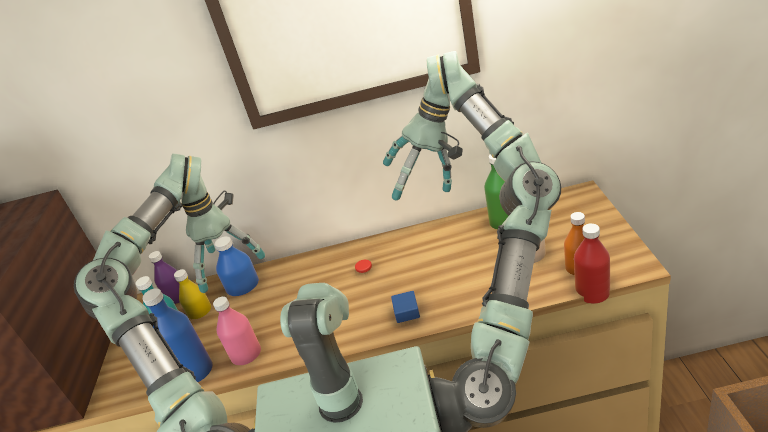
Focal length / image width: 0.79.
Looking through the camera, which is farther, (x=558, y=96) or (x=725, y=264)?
(x=725, y=264)

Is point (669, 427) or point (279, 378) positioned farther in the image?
point (669, 427)

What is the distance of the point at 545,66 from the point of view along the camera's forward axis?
1.610 m

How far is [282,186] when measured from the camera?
1710mm

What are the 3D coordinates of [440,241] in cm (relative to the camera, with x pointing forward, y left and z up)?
(174.5, -16.1, -7.3)

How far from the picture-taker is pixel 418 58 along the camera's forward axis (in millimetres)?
1545

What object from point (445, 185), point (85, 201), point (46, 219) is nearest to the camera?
point (445, 185)

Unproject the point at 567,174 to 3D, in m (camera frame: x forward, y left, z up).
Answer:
(1.806, -0.542, 0.123)

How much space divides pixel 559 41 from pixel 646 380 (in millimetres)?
939

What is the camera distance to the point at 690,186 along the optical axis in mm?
1886

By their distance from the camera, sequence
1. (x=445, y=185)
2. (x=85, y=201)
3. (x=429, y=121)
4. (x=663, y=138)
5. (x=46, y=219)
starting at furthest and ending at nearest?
(x=663, y=138) > (x=85, y=201) > (x=46, y=219) > (x=445, y=185) > (x=429, y=121)

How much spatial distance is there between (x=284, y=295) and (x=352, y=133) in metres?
0.485

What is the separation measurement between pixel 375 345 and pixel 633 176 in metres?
0.956

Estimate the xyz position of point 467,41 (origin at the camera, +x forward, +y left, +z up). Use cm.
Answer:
(152.6, -20.8, 43.5)

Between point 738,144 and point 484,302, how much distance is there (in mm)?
1248

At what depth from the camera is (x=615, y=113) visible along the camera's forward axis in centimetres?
171.3

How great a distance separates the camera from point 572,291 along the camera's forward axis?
1.477 meters

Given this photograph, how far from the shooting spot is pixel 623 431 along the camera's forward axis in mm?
1734

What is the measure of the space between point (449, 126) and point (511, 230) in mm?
673

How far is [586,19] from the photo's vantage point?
5.095 feet

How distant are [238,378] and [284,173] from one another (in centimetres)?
55.7

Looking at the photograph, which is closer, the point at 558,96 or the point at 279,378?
the point at 279,378

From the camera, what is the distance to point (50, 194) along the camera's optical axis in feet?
5.259
